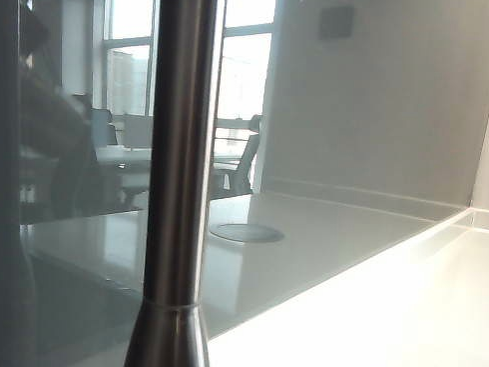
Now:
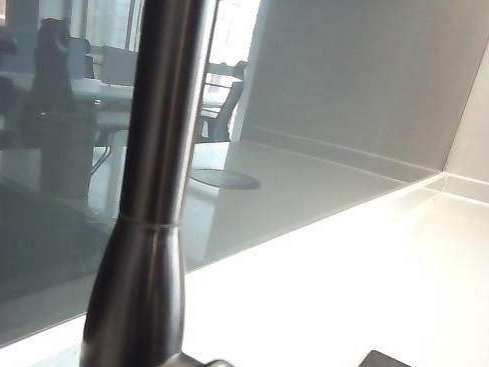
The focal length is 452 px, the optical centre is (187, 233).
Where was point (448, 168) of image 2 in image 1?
[474, 203]
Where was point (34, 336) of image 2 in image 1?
out of view
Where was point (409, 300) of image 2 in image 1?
[445, 347]
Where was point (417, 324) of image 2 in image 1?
out of view
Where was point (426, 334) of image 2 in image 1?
out of view
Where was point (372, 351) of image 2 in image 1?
out of view
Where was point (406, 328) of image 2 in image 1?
out of view
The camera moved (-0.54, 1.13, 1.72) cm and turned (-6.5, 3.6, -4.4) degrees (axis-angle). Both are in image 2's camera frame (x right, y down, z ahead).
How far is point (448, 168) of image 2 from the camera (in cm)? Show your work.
In image 1: (474, 203)
Lens distortion: small
With the camera's turn undone = (474, 203) rotated by (6.5, -3.6, 4.4) degrees = (442, 174)
Shift in x = 442 − 448 = -6 px, too small to triangulate
Estimated depth ≈ 109.3 cm
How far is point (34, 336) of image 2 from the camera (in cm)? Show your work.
In image 1: out of view, so can't triangulate
Estimated depth ≈ 23.4 cm
